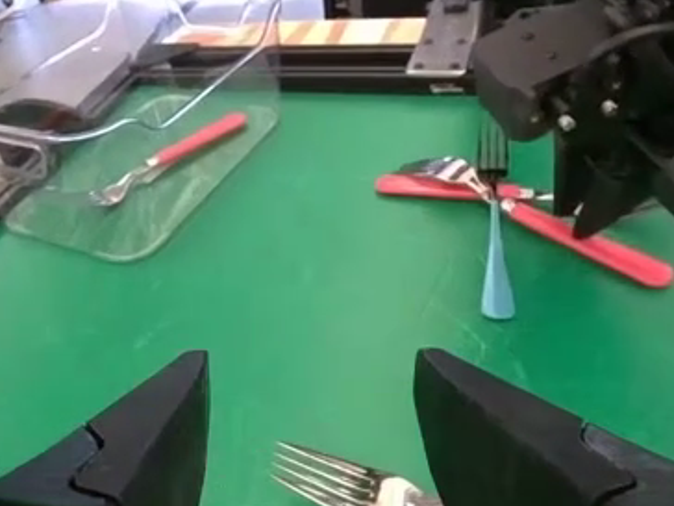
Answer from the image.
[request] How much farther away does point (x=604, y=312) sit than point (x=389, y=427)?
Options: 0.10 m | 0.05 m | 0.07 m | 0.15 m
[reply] 0.05 m
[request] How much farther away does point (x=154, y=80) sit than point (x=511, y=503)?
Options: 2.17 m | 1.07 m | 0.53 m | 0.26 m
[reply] 0.53 m
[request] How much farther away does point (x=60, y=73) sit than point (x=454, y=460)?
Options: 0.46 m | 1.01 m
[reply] 0.46 m
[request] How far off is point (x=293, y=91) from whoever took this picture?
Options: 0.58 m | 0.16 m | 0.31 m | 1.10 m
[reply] 0.58 m
